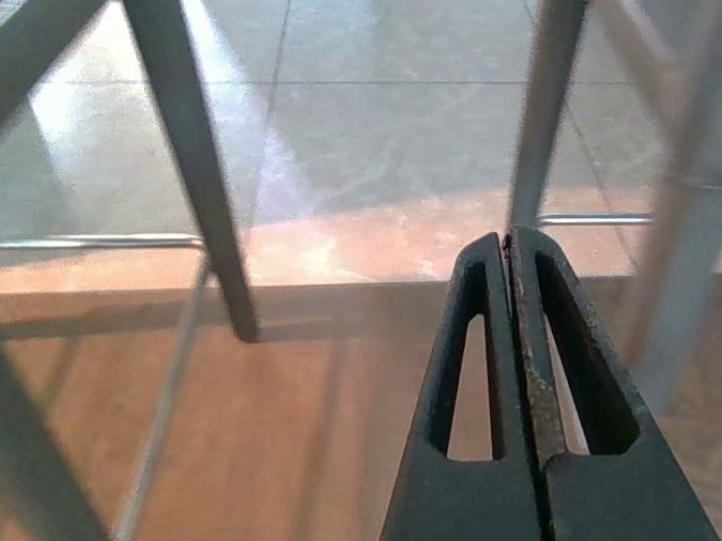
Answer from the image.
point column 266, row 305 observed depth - 1063 mm
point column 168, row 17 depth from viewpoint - 642 mm
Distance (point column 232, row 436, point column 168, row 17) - 504 mm
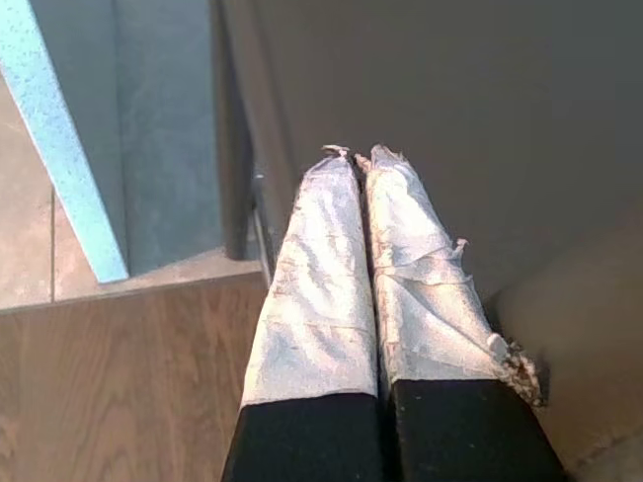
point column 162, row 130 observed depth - 998 mm
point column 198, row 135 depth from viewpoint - 1002 mm
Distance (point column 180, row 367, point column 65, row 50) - 399 mm
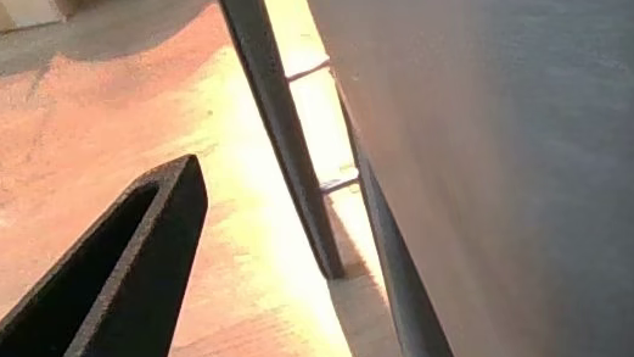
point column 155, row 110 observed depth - 1524 mm
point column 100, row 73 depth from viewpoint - 1670 mm
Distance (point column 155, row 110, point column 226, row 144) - 207 mm
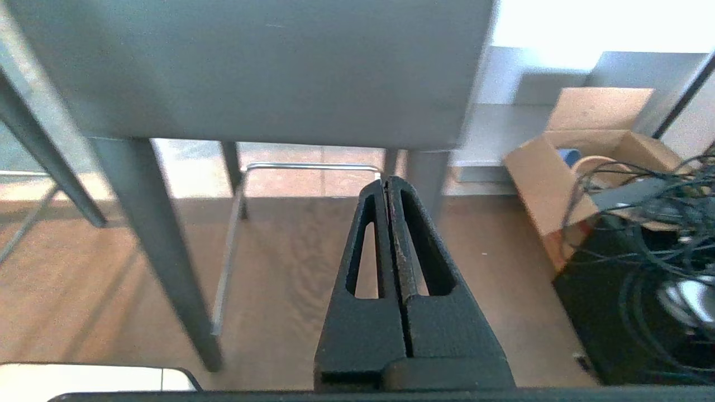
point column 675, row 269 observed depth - 572 mm
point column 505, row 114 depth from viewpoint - 1221 mm
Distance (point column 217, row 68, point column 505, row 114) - 1128 mm
